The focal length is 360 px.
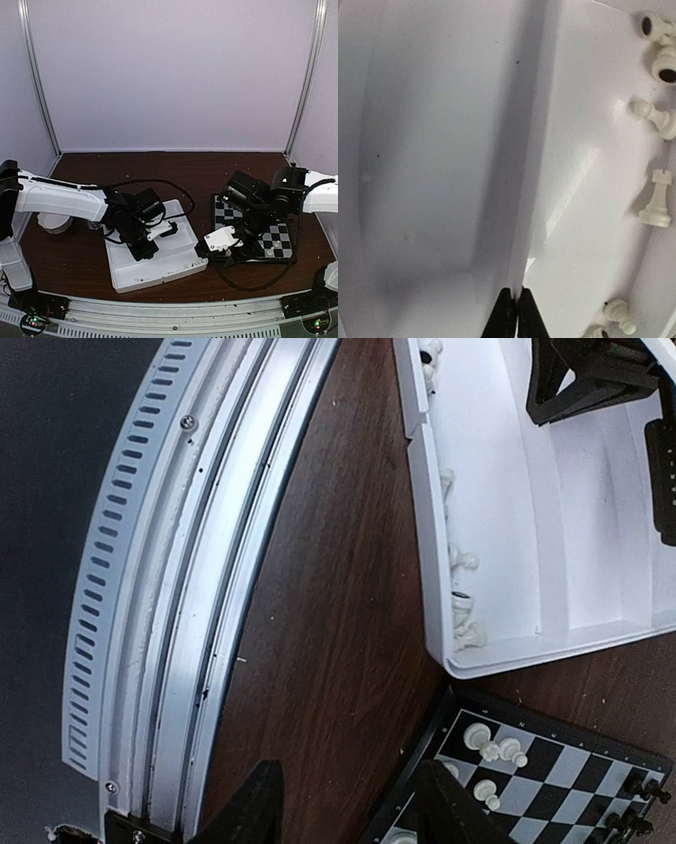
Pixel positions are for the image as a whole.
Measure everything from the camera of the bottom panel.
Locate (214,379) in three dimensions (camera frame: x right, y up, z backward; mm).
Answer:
(-86, 140, -201)

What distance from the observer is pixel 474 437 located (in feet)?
0.67

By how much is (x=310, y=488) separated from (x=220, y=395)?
0.295 feet

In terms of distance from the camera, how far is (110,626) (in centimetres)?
20.7

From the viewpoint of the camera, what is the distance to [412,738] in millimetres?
213

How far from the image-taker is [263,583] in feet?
0.69

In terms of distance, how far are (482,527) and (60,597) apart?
0.29 metres

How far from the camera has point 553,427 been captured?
0.679 ft

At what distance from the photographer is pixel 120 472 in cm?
20.2

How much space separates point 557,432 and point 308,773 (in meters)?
0.29

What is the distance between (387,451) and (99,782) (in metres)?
0.33

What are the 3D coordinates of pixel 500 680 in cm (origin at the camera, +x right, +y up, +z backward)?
(10.4, -6.2, -21.8)

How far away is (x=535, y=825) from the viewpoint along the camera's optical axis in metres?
0.21

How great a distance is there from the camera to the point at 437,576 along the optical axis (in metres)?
0.17
